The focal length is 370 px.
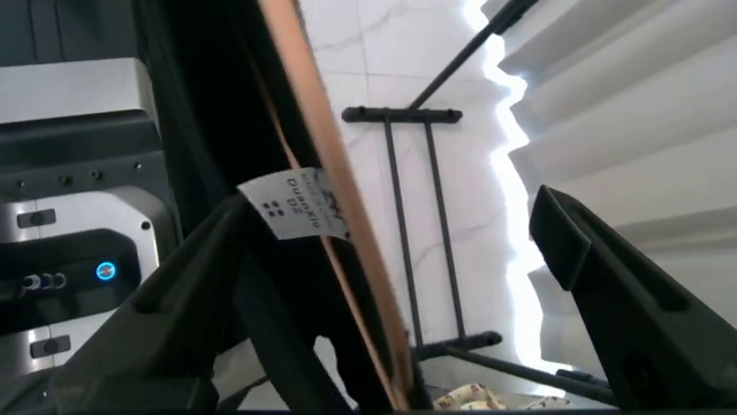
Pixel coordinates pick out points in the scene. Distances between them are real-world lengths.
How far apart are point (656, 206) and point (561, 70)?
0.54 metres

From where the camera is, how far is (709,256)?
2.746 ft

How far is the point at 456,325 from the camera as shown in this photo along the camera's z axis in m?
1.10

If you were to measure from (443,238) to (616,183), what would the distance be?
516mm

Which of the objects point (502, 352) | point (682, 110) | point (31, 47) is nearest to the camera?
point (31, 47)

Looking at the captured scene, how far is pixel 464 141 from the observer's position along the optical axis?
121.7 centimetres

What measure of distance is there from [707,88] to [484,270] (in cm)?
70.6

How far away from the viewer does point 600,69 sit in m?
1.10

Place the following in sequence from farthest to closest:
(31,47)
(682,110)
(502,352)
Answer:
(502,352) → (682,110) → (31,47)

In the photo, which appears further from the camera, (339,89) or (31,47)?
(339,89)

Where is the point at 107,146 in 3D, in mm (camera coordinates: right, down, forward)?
(-243, -58, 345)

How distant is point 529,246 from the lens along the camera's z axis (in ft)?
3.96

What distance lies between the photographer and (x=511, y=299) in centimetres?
116.1

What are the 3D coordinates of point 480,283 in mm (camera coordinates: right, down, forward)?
(353, 228, 1146)

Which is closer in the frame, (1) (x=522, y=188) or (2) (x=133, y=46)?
(2) (x=133, y=46)

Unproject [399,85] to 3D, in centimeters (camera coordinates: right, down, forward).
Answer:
(10.4, -39.0, 118.0)

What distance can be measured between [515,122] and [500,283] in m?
0.55

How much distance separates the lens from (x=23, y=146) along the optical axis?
1.062ft

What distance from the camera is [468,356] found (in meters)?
0.93

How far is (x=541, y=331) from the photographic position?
1165mm

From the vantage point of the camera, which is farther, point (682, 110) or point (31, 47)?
point (682, 110)

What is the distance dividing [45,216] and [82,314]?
92 millimetres

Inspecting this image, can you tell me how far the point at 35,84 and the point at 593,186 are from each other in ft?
4.12
